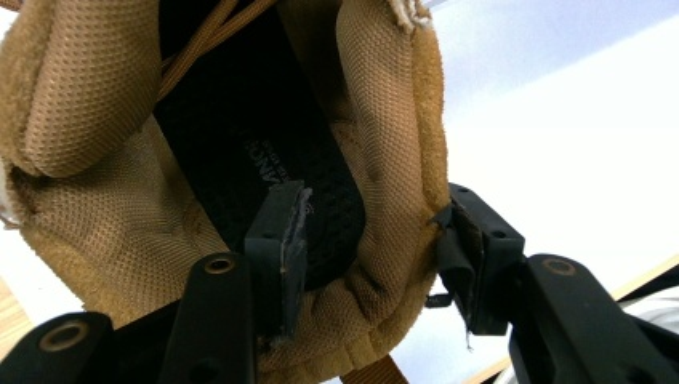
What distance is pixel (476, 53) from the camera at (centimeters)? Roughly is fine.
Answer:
Pixel (476, 53) sits about 23 cm away.
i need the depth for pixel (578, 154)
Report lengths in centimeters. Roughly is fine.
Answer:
24 cm.
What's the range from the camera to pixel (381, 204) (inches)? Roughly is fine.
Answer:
I'd estimate 3 in.
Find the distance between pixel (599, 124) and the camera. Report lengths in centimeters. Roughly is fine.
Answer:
It's roughly 24 cm from the lens.
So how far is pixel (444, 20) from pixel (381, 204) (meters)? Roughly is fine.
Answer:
Close to 0.18 m.
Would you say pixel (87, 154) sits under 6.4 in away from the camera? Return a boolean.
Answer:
True
